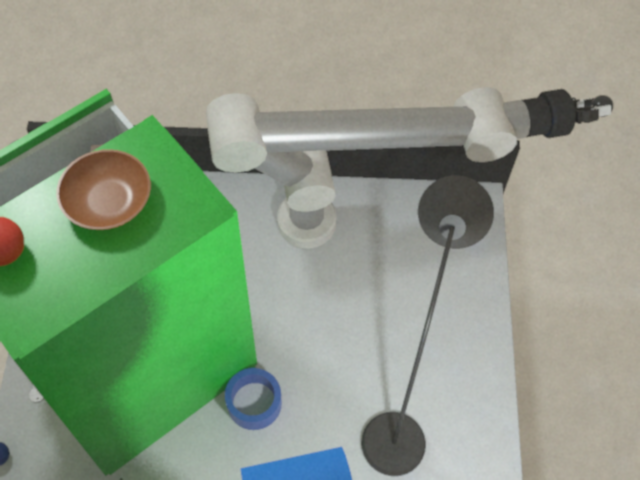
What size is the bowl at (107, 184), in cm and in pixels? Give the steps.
Real size ≈ 11.4 cm
Edges: (72, 220), (134, 158)
Size in the image = sqrt((134 - 72)^2 + (220 - 158)^2) = 88 px
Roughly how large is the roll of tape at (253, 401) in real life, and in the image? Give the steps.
Real size ≈ 10.6 cm
Edges: (253, 368), (253, 429)
Size in the image = 429 - 368 = 61 px
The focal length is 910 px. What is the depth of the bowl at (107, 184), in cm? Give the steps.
Distance from the camera = focal length * real size / size in the image = 910 * 11.4 / 88 = 117.9 cm
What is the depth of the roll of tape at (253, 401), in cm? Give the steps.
Distance from the camera = focal length * real size / size in the image = 910 * 10.6 / 61 = 158.1 cm
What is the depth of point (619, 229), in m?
2.563
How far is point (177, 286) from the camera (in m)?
1.215
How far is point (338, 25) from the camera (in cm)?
290.5
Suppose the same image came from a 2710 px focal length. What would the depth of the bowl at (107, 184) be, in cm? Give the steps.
Distance from the camera = focal length * real size / size in the image = 2710 * 11.4 / 88 = 351.1 cm
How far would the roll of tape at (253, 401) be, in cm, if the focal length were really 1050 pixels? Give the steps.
Distance from the camera = focal length * real size / size in the image = 1050 * 10.6 / 61 = 182.5 cm
